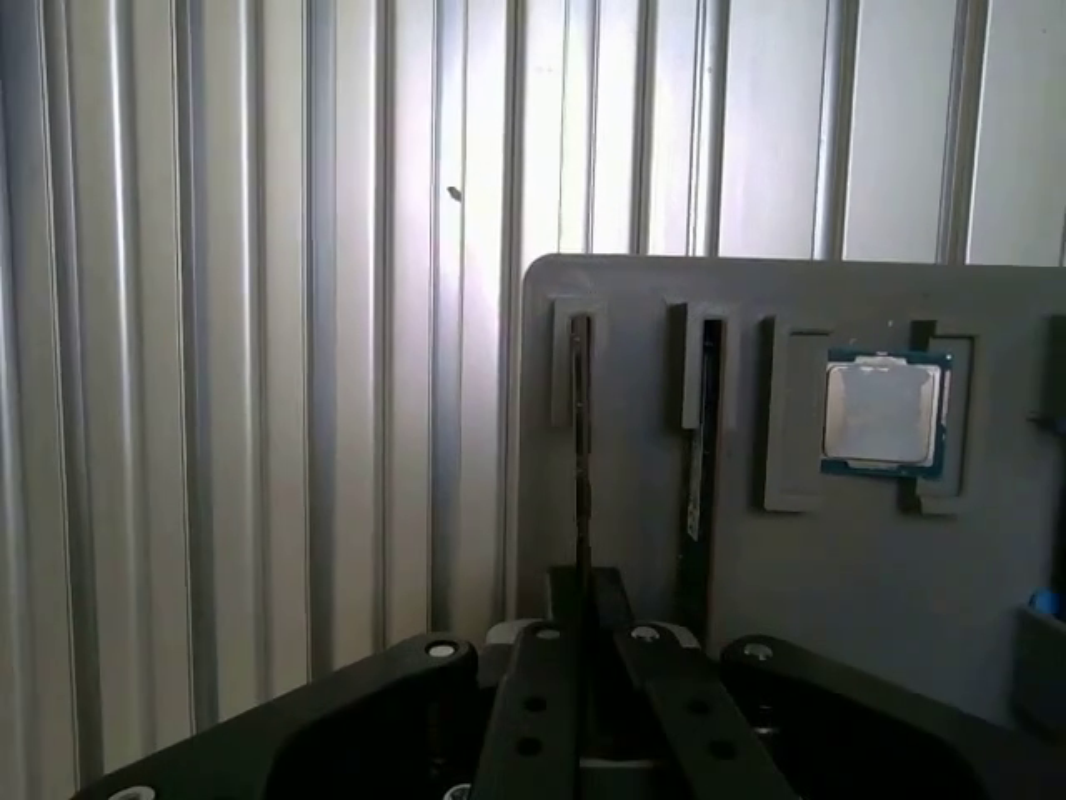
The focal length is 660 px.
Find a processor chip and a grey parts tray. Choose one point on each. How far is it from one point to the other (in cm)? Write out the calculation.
Processor chip: pixel (886, 399), depth ≈ 19.2 cm
Grey parts tray: pixel (901, 579), depth ≈ 20.6 cm
Difference in the image plane ≈ 5.8 cm
Depth difference = 20.6 - 19.2 = 1.4 cm
Straight-line distance = sqrt(difference in the image plane^2 + depth difference^2) = sqrt(5.8^2 + 1.4^2) = 6.0 cm
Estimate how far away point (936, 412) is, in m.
0.190
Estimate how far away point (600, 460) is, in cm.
20.1
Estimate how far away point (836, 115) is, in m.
0.199
